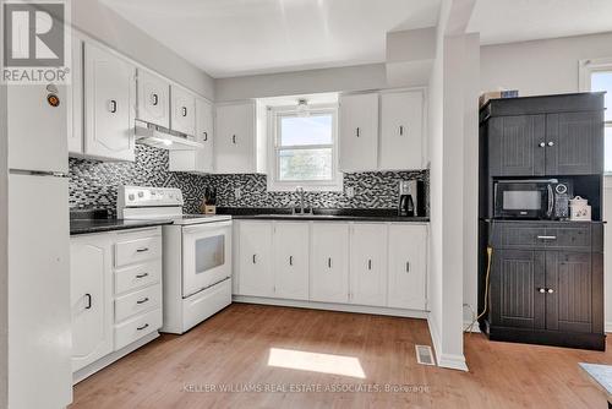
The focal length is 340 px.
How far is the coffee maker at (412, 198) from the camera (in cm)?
346.7
